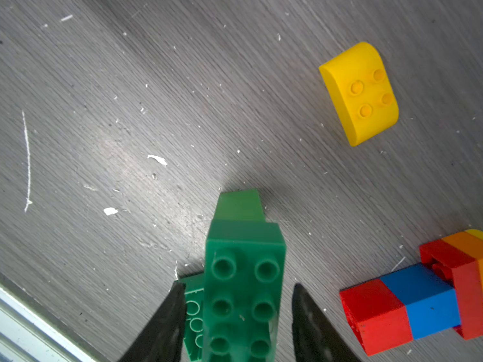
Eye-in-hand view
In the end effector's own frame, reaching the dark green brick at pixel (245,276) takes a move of 0 millimetres right, 19 millimetres up and 7 millimetres back.
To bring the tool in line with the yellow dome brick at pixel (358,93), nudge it right.
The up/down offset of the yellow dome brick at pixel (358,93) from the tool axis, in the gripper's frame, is 67 millimetres up.
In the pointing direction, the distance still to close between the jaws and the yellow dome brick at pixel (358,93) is 88 millimetres.
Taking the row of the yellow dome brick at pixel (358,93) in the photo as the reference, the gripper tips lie below it.
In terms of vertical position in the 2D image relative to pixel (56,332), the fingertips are further up.
